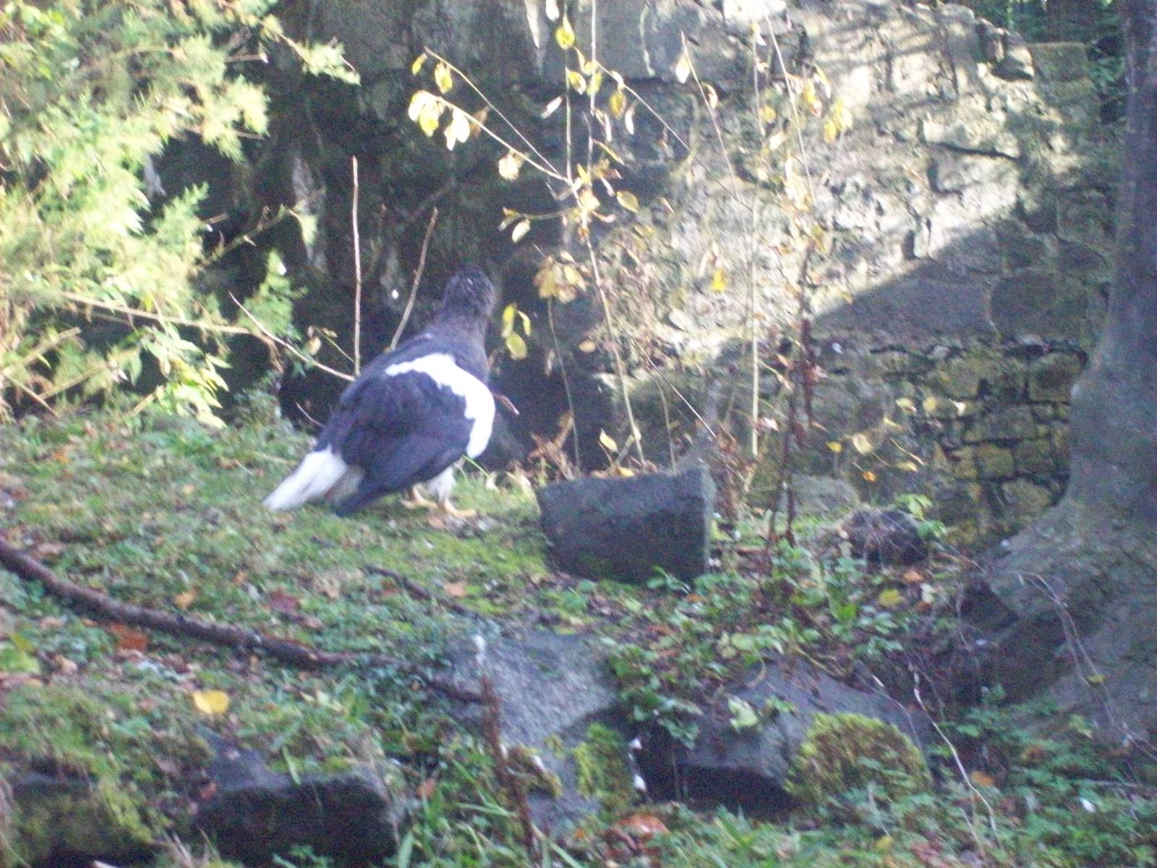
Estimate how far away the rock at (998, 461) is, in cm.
1150.0
